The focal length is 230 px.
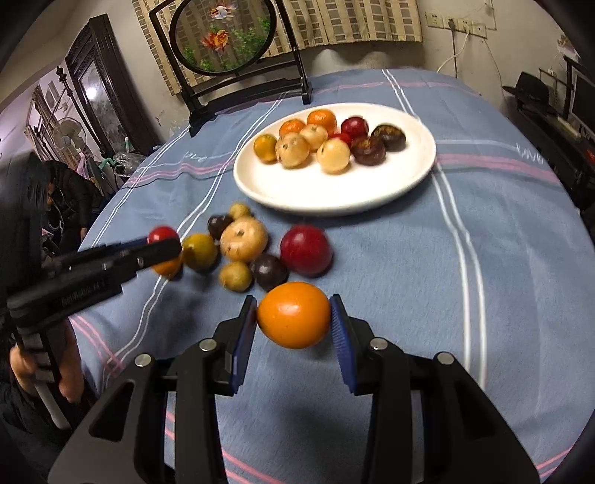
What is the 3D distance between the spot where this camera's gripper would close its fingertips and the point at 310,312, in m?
0.028

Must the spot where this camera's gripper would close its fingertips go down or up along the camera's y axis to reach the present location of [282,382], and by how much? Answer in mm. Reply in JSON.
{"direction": "down", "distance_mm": 62}

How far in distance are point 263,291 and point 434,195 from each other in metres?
0.196

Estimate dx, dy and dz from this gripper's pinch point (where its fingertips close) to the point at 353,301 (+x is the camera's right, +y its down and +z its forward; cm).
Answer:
(4.3, 0.7, 3.6)

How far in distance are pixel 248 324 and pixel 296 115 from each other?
35.0cm

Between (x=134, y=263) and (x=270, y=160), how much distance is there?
0.748ft

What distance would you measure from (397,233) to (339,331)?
12.7cm

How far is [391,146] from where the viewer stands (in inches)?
9.81

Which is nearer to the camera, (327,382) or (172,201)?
(327,382)

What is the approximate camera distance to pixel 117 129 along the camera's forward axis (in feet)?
3.848

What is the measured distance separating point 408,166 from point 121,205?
56.2cm

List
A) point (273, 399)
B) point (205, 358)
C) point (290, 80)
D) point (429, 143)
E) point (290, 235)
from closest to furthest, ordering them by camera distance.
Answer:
point (205, 358) → point (273, 399) → point (290, 235) → point (429, 143) → point (290, 80)

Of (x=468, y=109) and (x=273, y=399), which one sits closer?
(x=273, y=399)

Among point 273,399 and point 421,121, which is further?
point 421,121

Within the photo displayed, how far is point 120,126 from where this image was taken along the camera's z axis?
1157mm

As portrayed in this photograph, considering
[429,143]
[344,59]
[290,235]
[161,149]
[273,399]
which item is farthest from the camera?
[344,59]

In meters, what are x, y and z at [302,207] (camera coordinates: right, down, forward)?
(0.007, -0.031, 0.196)

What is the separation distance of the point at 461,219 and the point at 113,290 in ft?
0.918

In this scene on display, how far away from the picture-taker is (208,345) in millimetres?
75

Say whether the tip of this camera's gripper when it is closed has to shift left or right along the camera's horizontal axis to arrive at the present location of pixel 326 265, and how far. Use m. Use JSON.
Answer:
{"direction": "right", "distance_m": 0.024}

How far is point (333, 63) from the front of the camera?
2.896ft

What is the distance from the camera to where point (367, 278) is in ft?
0.566

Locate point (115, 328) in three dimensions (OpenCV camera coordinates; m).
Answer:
(-0.227, 0.107, 0.208)

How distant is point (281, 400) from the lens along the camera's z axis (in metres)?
0.131

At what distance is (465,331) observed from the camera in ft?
0.393

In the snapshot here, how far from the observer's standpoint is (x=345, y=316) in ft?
0.317

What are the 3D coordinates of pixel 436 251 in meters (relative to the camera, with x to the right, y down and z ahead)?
(0.116, 0.006, 0.163)
